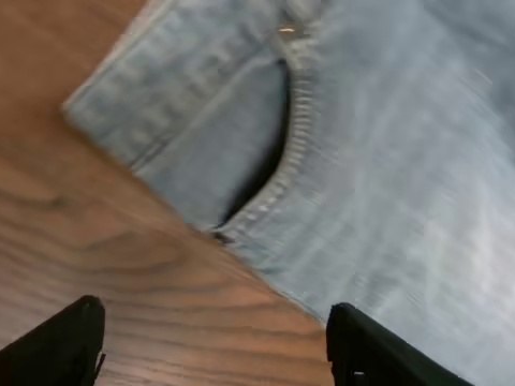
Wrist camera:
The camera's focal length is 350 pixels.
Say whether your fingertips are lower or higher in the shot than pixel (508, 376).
Higher.
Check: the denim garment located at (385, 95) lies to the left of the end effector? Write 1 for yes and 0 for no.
0
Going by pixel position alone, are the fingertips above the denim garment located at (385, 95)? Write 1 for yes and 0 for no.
0.
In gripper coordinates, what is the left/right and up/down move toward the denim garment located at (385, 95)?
0.098m right, 0.034m up.
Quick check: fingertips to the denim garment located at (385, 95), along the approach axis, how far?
0.137m.
